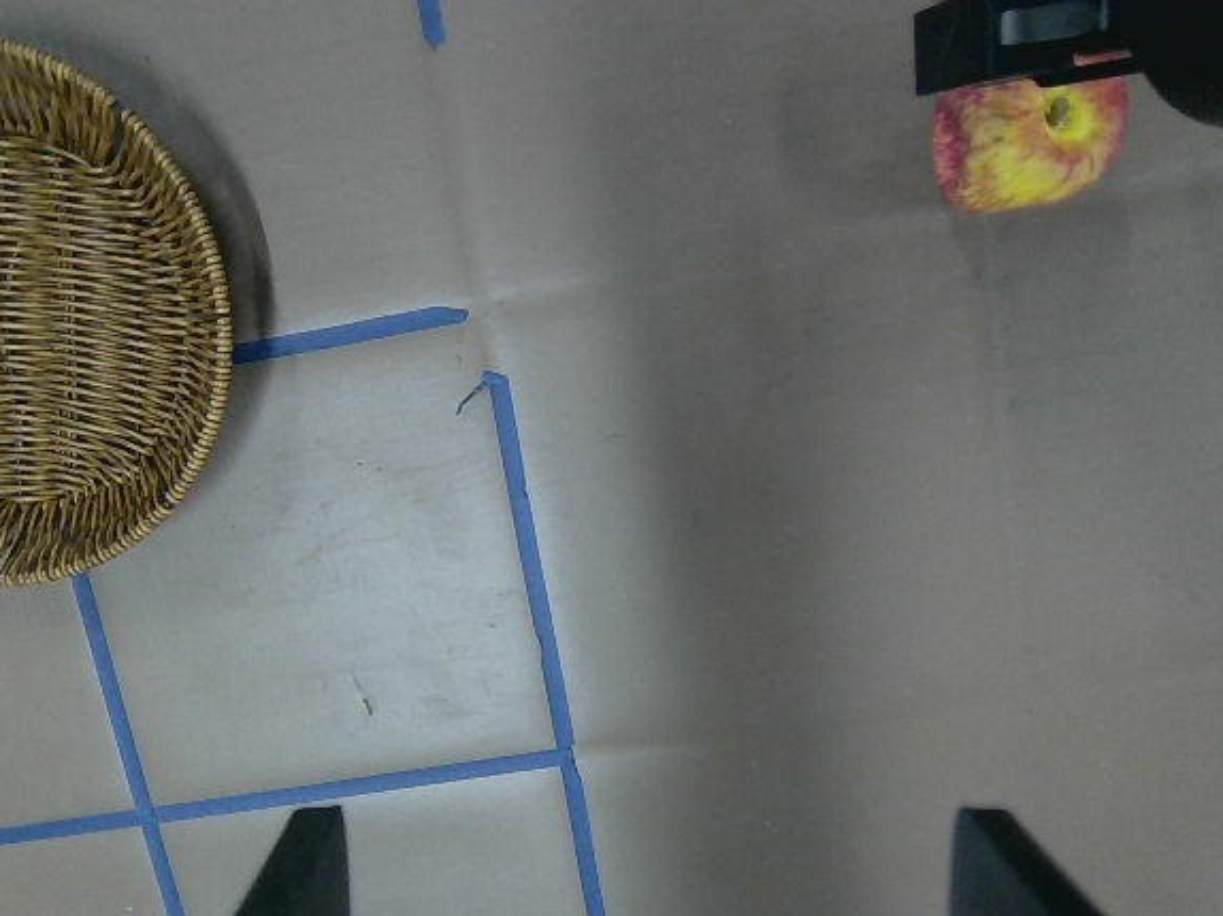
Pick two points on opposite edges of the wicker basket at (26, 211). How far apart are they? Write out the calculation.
Real span: about 23.7 cm
Edges: (45, 56), (45, 580)
Span in pixels = 580 - 56 = 524 px
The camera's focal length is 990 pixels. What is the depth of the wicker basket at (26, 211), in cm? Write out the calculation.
Distance = focal length * real span / span in pixels = 990 * 23.7 / 524 = 44.8 cm
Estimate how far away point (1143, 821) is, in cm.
50.9
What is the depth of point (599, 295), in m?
0.472
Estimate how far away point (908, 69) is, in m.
0.447
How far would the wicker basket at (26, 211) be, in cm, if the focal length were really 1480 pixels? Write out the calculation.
Distance = focal length * real span / span in pixels = 1480 * 23.7 / 524 = 66.9 cm
